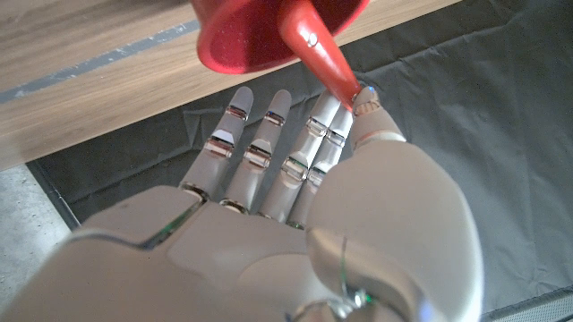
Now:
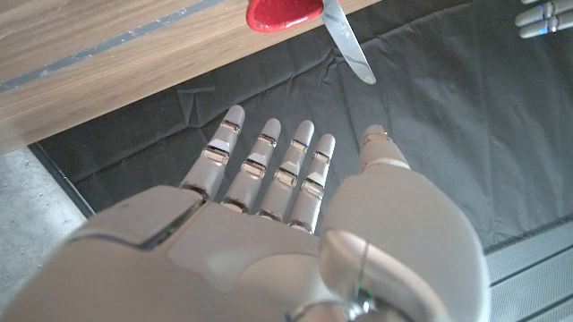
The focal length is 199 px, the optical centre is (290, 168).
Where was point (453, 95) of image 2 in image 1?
[485, 123]
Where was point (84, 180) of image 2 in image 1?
[80, 200]
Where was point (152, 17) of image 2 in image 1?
[143, 34]
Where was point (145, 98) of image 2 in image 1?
[149, 118]
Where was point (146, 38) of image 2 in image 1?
[139, 57]
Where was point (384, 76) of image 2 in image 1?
[406, 101]
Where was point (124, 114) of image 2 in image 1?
[126, 133]
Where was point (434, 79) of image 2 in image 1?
[463, 105]
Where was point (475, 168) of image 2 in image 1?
[512, 206]
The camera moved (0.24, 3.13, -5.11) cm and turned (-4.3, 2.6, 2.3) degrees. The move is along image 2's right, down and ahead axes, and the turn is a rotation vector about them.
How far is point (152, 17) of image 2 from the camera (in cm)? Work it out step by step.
Same point in image 1: (143, 34)
Lens distortion: small, but non-square pixels can throw off triangulation
Depth ≈ 22.7 cm
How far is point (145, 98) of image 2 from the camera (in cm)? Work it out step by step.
Same point in image 1: (149, 118)
Lens distortion: small, but non-square pixels can throw off triangulation
Depth ≈ 49.7 cm
